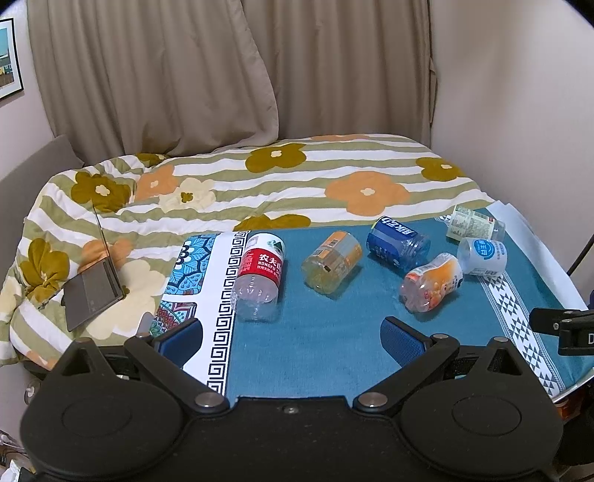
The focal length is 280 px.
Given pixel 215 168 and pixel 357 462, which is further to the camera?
pixel 215 168

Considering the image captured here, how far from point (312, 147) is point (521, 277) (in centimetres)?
101.2

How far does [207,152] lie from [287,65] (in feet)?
2.12

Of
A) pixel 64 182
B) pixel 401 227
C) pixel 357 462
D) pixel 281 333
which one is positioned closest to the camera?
pixel 357 462

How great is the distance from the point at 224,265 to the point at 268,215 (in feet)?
1.46

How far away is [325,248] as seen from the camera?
38.4 centimetres

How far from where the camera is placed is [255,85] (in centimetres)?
109.9

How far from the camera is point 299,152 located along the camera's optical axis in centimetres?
113.7

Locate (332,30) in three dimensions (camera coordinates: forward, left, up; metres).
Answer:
(1.016, -0.202, 1.126)

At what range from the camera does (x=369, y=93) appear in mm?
1277

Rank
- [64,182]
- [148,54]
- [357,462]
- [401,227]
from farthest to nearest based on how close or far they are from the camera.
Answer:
[148,54] > [64,182] > [401,227] > [357,462]

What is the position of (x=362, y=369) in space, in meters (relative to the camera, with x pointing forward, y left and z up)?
(0.308, -0.086, -0.135)

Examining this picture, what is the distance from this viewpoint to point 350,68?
46.58 inches

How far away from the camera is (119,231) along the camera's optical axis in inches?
35.83

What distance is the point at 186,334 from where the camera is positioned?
12.1cm

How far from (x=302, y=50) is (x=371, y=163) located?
27.43 inches

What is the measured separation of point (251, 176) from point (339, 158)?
36.9cm

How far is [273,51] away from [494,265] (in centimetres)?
132.6

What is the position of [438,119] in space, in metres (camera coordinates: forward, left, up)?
(1.209, -0.794, 0.744)

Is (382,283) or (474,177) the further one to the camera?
(474,177)

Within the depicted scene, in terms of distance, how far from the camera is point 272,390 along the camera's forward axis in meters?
0.30

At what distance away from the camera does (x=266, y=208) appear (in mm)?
907

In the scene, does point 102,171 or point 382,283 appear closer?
point 382,283
